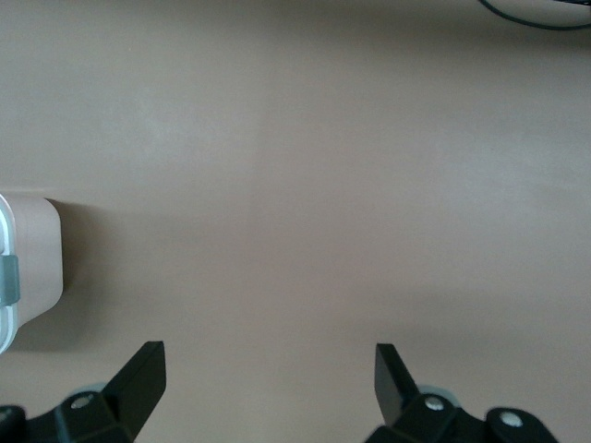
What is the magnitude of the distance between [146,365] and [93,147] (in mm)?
562

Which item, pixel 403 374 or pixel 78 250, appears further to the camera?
pixel 78 250

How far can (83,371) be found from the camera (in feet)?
2.031

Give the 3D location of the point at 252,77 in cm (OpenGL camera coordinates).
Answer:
(-7.4, 23.7, -57.9)

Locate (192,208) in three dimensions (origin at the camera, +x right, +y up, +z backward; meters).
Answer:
(-0.176, 0.025, -0.596)

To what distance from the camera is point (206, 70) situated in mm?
579

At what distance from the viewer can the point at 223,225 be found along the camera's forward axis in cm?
59.8

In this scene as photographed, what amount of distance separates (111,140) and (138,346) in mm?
353

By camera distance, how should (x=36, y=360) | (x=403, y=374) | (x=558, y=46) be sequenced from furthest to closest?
(x=36, y=360)
(x=558, y=46)
(x=403, y=374)

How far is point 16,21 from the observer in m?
0.574

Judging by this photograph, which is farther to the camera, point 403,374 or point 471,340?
point 471,340

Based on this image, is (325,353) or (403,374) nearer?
(403,374)

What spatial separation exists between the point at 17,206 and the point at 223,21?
41.4 cm

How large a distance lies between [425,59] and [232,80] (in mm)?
315

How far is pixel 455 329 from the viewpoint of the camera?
609mm

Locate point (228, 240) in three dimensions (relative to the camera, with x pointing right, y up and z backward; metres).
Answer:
(-0.116, -0.029, -0.600)

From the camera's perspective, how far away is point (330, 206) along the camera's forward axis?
0.595 metres

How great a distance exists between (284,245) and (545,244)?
440 mm

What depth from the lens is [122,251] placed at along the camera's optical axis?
60.2 centimetres

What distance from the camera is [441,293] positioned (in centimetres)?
60.5

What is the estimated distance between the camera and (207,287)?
606 mm

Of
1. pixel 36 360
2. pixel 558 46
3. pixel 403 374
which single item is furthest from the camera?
pixel 36 360

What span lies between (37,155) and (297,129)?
43.6cm
